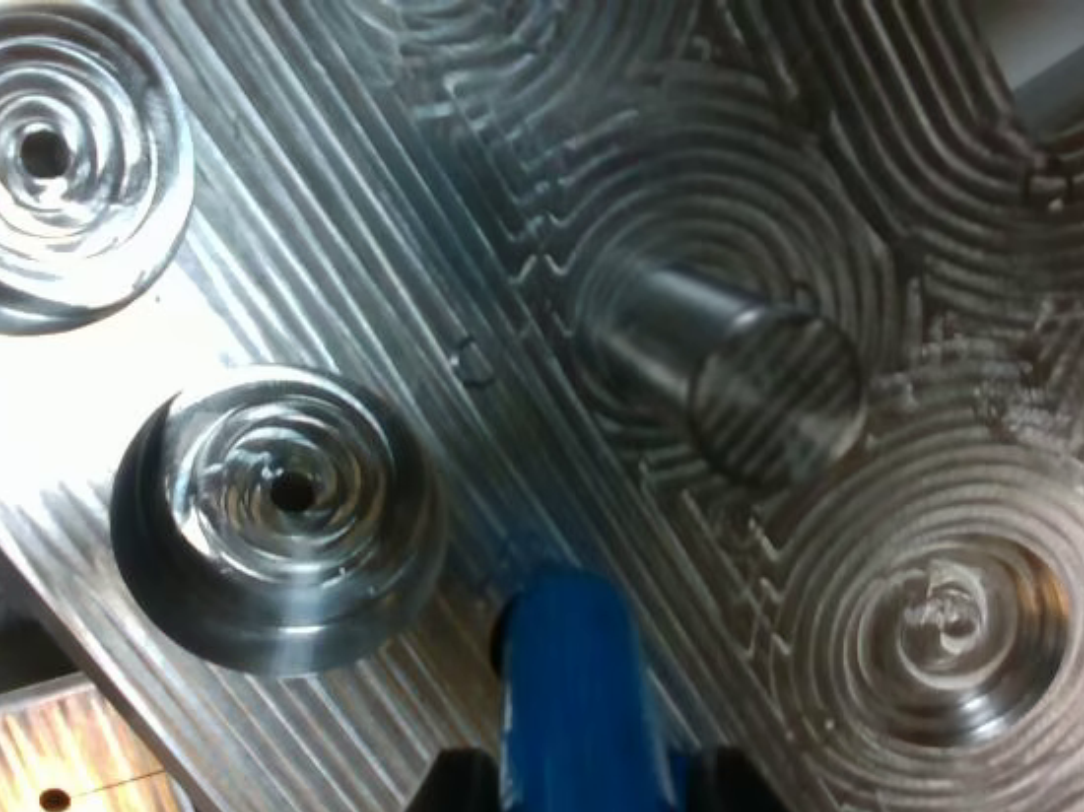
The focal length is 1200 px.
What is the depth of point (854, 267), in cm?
15.0
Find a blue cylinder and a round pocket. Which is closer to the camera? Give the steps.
Blue cylinder: pixel (576, 759), depth ≈ 10.6 cm
Round pocket: pixel (276, 519), depth ≈ 15.6 cm
Comparison: 10.6 < 15.6
Closer to the camera: blue cylinder
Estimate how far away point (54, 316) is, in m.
0.142
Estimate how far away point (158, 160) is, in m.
0.138
